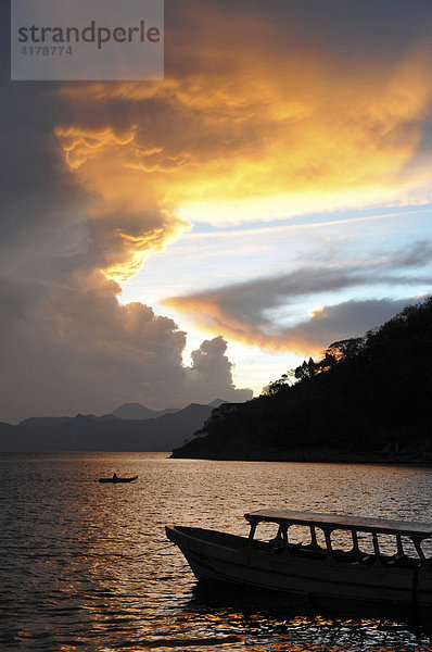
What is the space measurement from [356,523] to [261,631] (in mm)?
6157

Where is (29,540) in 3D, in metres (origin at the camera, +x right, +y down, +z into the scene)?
(-13.87, 15.97, 43.22)

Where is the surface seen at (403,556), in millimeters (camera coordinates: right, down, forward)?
(7884, 9712, 24422)

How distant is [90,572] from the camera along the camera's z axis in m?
31.8

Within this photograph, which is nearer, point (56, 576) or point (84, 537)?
point (56, 576)

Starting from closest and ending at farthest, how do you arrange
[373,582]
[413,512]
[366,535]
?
1. [373,582]
2. [366,535]
3. [413,512]

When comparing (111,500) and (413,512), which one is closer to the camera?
(413,512)

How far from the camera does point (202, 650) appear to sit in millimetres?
19641

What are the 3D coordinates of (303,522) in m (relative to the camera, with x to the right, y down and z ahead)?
(3.78, 8.47, 25.08)

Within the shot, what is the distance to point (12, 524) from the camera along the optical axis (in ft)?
173

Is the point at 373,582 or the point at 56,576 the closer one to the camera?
the point at 373,582

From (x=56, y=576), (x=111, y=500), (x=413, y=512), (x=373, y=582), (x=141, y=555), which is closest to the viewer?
(x=373, y=582)

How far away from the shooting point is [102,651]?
1944 cm

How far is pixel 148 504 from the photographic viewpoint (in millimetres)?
73062

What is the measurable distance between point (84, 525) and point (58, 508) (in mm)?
17716

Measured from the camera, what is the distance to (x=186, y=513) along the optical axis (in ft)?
201

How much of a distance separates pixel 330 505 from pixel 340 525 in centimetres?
4871

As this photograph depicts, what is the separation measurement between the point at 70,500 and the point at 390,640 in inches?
2546

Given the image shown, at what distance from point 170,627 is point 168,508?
47.2m

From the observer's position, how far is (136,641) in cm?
2045

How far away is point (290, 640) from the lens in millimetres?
20938

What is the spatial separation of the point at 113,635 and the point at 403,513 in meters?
47.4

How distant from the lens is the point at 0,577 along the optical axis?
99.7ft
